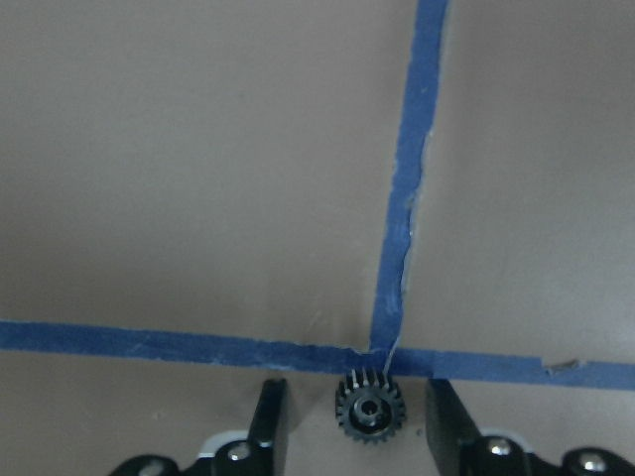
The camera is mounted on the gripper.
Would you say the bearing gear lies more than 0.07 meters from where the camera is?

yep

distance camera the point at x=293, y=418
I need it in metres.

0.166 meters

